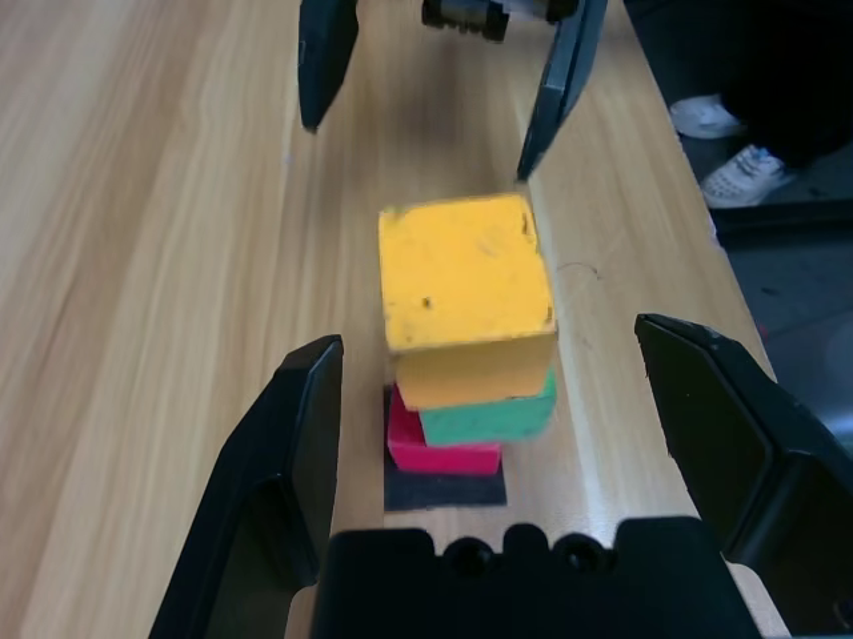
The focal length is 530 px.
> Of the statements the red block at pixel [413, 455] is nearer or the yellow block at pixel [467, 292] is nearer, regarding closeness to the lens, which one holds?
The yellow block is nearer
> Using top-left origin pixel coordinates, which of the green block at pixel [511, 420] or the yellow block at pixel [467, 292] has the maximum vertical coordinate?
The green block
